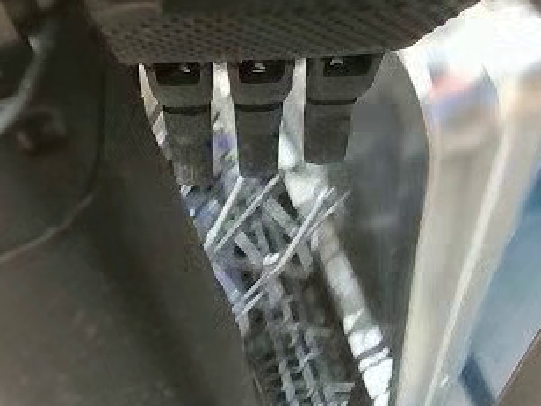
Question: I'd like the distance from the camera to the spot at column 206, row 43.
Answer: 0.086 meters from the camera.

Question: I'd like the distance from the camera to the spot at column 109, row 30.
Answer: 0.077 meters from the camera.

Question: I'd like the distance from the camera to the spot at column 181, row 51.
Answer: 0.088 meters from the camera.

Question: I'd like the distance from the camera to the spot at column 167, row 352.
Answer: 0.062 meters from the camera.

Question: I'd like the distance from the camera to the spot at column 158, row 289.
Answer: 0.061 meters from the camera.

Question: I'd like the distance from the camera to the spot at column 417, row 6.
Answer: 0.073 meters from the camera.

